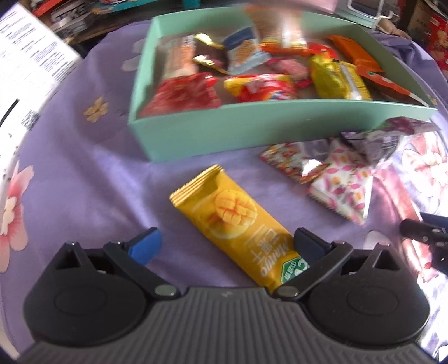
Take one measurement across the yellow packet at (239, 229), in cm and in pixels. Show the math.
True size ≈ 4.3 cm
Edge pixels: (221, 249), (261, 207)
Apparent size = √((261 − 221)² + (249 − 207)²) = 58 px
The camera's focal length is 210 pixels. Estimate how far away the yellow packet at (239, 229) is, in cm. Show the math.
Depth = focal length × true size ÷ apparent size = 210 × 4.3 ÷ 58 = 15.6 cm
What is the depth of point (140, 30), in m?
0.31
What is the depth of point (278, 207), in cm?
16.8
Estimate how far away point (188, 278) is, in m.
0.14
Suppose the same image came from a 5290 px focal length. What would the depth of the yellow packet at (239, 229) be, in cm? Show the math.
Depth = focal length × true size ÷ apparent size = 5290 × 4.3 ÷ 58 = 392.2 cm
